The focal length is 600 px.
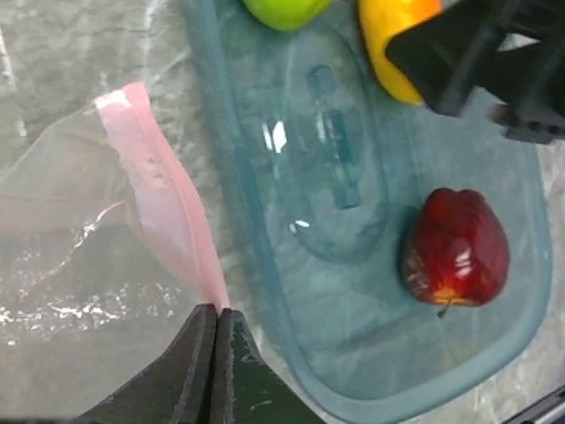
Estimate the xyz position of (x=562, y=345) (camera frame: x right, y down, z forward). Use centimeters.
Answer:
(27.2, 13.0, 59.1)

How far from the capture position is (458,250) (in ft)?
1.407

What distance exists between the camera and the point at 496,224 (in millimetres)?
451

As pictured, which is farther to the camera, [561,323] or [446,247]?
[561,323]

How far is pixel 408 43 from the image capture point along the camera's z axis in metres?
0.361

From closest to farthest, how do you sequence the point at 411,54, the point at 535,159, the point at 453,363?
the point at 411,54, the point at 453,363, the point at 535,159

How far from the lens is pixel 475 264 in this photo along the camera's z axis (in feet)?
1.415

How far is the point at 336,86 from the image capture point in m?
0.457

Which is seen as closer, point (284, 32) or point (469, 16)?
point (469, 16)

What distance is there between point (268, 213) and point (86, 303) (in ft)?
0.459

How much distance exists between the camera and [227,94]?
0.404 m

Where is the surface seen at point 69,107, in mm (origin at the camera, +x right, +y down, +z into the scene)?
(-125, -61, 347)

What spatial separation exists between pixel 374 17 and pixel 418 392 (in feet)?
0.948

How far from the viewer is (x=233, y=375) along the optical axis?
0.096 m

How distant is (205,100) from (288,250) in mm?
117

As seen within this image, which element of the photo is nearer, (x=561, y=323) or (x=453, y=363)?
(x=453, y=363)

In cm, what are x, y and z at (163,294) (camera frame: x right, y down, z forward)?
(-7.2, 5.0, 35.7)

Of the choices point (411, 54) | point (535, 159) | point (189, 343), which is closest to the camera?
point (189, 343)

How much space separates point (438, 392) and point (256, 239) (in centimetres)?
21.1

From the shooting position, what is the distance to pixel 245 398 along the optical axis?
0.285 ft

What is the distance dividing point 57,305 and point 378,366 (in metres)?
0.248

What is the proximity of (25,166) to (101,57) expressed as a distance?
82 mm

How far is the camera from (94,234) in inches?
13.66
